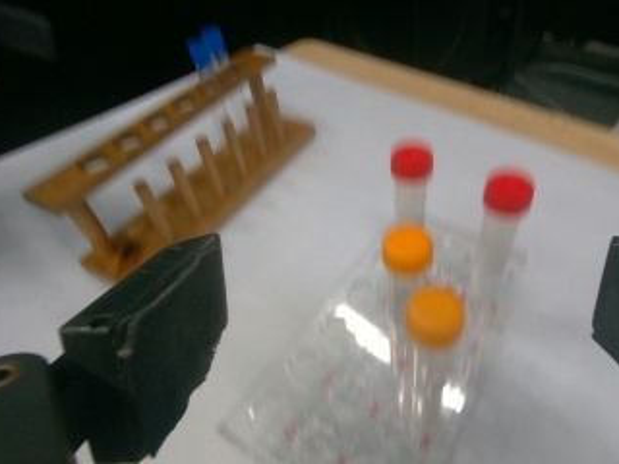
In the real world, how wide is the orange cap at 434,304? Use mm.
19 mm
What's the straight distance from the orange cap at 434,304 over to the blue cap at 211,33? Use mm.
315 mm
